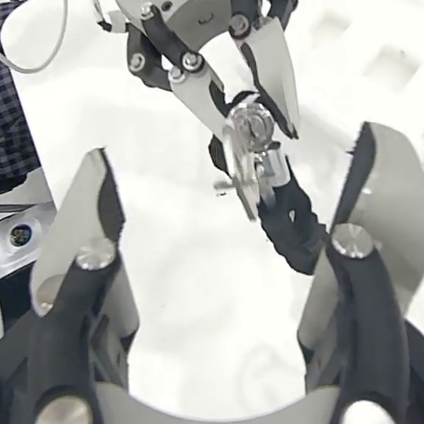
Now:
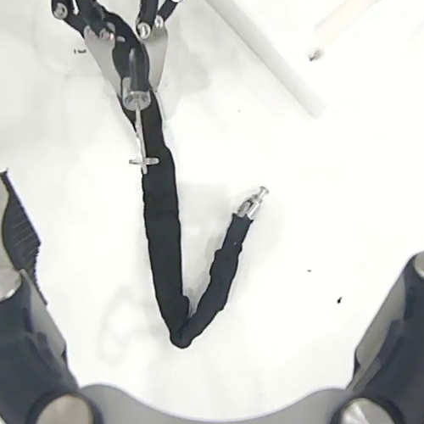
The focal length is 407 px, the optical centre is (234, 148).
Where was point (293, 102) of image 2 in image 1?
hidden
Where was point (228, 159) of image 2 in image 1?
hidden
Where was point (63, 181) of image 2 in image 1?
[221, 310]
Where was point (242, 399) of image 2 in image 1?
out of view
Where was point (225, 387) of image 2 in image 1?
out of view
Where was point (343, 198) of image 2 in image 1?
out of view
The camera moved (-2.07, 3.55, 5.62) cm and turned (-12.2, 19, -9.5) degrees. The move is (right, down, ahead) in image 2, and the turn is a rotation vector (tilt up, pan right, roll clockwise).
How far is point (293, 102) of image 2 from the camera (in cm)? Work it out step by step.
In image 1: hidden, so can't triangulate
Estimated depth ≈ 43.0 cm
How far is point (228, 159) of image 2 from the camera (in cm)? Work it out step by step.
In image 1: hidden, so can't triangulate
Estimated depth ≈ 41.5 cm
